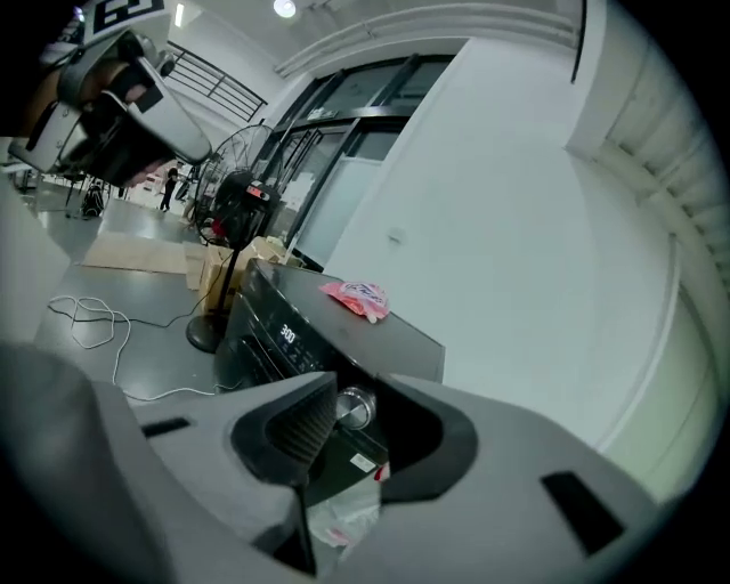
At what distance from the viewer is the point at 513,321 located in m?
0.699

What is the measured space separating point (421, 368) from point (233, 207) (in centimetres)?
334.6

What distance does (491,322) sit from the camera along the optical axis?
0.755 metres

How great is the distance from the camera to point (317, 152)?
2016mm

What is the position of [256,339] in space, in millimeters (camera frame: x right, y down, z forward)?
(-262, 122, 389)

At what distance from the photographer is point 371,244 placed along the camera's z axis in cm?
113.0

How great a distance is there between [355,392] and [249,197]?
1081 mm

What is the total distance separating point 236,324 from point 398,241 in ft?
3.098

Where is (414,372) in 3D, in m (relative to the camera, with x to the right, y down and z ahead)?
(0.110, 0.164, 0.320)

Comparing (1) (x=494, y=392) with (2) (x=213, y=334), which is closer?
(1) (x=494, y=392)

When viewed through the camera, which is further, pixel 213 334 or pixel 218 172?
pixel 218 172

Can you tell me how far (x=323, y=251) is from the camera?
1.790m

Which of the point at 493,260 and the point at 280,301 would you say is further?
the point at 493,260

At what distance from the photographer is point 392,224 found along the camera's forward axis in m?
1.064

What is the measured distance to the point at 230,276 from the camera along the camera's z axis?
3.282ft

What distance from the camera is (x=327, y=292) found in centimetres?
53.5

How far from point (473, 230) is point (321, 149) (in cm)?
233.5
